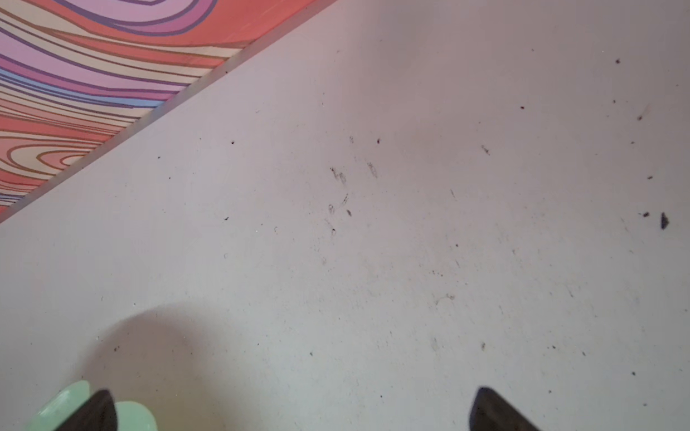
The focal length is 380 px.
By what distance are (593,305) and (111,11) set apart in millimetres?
425

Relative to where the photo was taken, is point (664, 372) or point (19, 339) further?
point (19, 339)

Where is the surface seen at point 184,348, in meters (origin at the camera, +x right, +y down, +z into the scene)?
(-0.136, 0.105, 0.303)

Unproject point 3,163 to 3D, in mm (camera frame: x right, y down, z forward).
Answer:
(-458, -64, 435)

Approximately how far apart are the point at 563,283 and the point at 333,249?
0.137 m

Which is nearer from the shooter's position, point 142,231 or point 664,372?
point 664,372

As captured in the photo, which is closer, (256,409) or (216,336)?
(256,409)

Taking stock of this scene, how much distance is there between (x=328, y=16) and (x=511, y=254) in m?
0.241

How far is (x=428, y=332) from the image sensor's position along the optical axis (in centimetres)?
24.2

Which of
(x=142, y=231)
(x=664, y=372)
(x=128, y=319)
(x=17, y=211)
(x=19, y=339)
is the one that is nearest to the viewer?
(x=664, y=372)

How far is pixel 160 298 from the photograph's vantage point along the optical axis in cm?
32.7

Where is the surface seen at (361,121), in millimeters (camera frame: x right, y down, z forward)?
(10, -69, 295)

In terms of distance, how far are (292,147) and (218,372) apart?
0.179 meters

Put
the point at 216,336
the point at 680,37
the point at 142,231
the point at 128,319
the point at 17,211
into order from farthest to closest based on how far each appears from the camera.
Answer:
the point at 17,211, the point at 142,231, the point at 128,319, the point at 216,336, the point at 680,37

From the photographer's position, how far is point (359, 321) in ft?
0.846

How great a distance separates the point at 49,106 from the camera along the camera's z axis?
383mm

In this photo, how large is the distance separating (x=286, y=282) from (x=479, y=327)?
5.19 inches

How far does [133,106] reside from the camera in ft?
1.369

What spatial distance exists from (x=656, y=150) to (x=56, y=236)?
554 mm

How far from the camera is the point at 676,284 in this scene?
8.23 inches

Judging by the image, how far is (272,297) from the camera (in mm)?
285

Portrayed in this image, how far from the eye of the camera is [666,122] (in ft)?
0.741

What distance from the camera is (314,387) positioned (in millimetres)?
257
